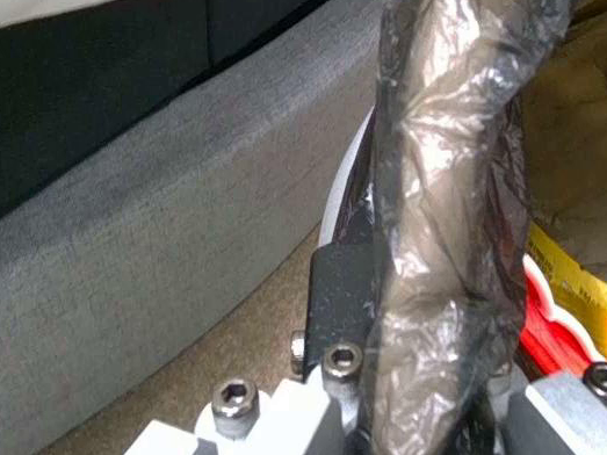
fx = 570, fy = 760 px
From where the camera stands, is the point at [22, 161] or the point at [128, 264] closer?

point at [22, 161]

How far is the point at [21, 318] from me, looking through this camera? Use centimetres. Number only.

35.8

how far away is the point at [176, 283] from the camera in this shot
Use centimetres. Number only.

44.4

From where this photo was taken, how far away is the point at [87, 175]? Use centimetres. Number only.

36.4

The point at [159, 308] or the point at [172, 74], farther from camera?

point at [159, 308]

